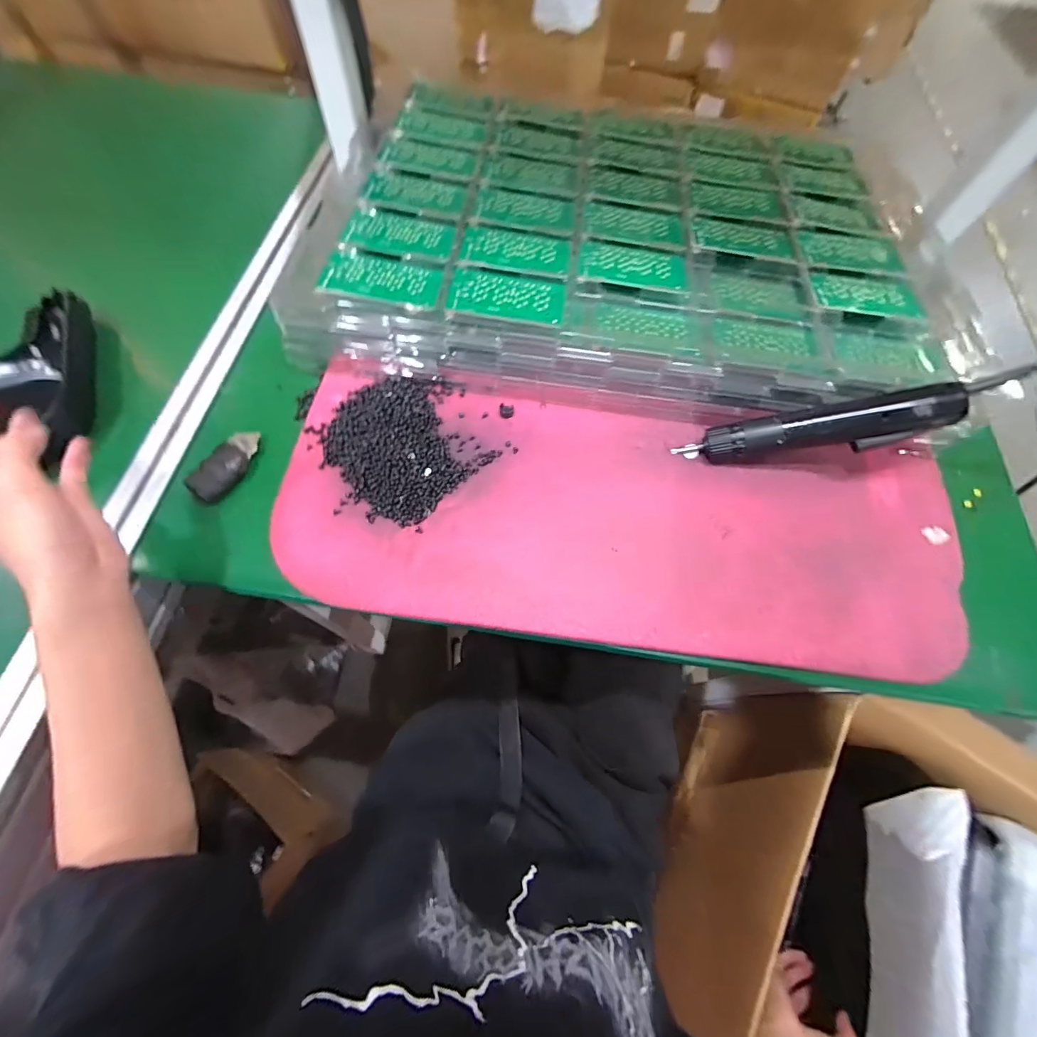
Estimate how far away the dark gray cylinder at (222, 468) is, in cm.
40.6
